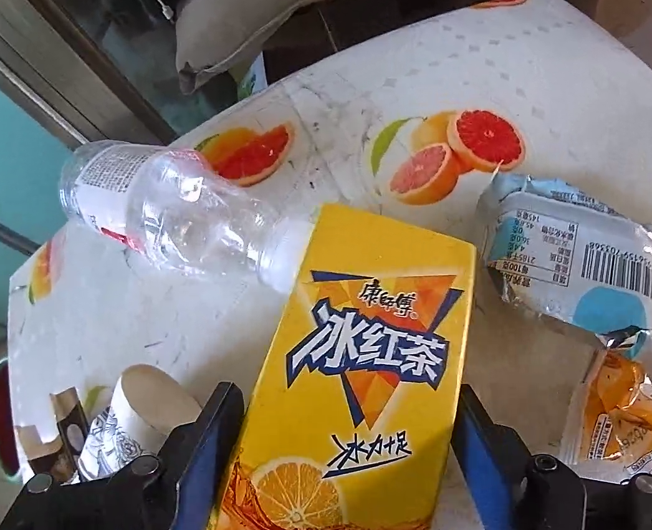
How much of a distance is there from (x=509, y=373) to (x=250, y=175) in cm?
17.0

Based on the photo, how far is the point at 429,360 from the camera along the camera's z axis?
0.102 m

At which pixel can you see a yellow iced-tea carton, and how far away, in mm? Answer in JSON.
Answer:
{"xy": [349, 406], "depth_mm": 95}

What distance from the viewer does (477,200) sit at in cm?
17.0

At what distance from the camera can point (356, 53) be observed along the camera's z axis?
0.230 m

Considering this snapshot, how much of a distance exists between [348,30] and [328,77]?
371 mm

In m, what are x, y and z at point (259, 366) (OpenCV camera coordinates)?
(-0.031, 0.047, 0.172)

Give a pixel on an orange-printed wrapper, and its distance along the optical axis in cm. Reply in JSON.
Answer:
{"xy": [623, 438], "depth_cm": 8.6}

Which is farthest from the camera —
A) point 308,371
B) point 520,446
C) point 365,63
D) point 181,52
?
point 181,52

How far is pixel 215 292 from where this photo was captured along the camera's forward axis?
0.193 metres

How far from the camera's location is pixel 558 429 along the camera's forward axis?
12.3 cm

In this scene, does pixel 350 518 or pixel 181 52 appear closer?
pixel 350 518

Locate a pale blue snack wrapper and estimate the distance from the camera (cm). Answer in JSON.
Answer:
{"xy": [580, 269], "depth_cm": 11.4}

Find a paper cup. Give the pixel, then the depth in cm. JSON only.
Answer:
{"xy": [149, 406], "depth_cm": 13.5}

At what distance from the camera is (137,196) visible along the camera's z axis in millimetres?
165

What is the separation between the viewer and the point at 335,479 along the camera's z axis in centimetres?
8.6

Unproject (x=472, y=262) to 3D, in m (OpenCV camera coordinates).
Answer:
(0.047, -0.001, 0.117)

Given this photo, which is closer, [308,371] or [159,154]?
[308,371]

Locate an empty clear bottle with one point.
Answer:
[174, 216]

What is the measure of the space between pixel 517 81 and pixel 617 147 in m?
0.070

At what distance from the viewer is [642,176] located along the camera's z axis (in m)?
0.147

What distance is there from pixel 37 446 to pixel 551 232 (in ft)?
0.980
